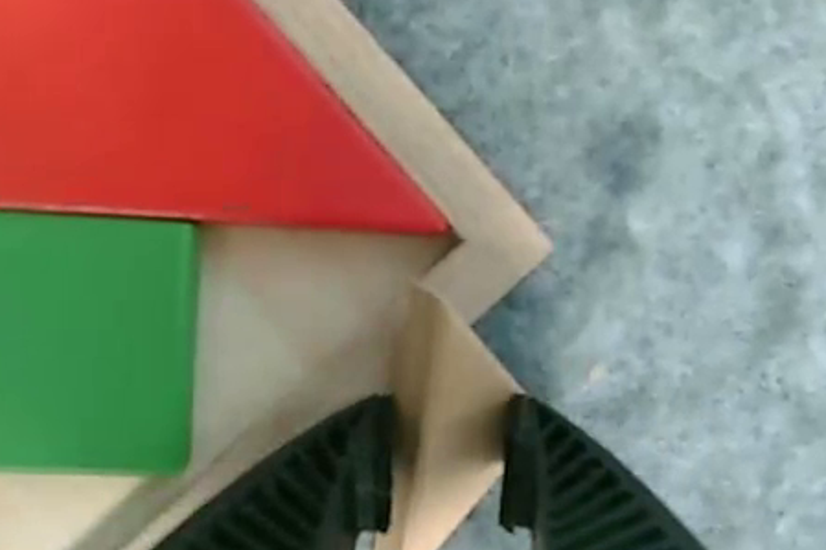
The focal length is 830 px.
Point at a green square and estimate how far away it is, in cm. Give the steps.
Position in the image: (52, 335)
Endpoints: (47, 469), (58, 216)
Size in pixels = √((58 − 47)² + (469 − 216)²) = 253 px
Real size ≈ 3.4 cm
Depth = focal length × real size / size in pixels = 830 × 3.4 / 253 = 11.2 cm
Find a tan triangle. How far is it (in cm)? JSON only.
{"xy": [440, 361], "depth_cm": 11.3}
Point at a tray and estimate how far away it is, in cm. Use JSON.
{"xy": [321, 32], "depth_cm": 11.9}
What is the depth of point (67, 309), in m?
0.11
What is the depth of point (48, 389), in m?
0.11
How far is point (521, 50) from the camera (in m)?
0.13
